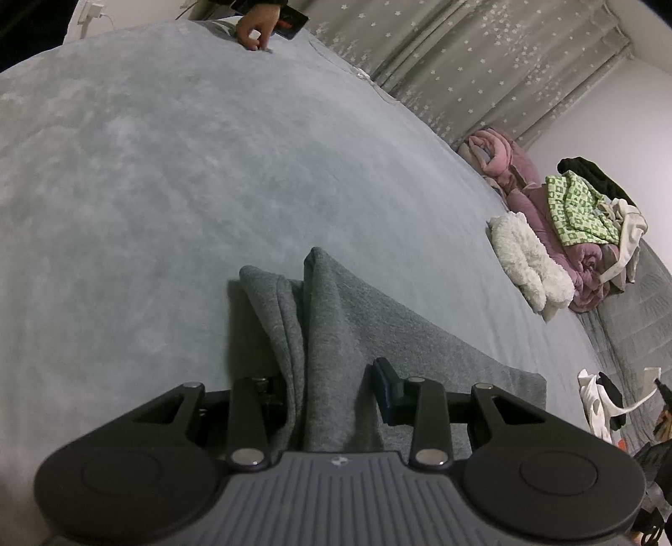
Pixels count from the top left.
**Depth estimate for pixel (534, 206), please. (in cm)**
133.1 centimetres

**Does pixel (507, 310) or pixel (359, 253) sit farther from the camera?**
pixel (507, 310)

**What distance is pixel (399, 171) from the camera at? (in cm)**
47.5 centimetres

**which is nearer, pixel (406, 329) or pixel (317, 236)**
pixel (406, 329)

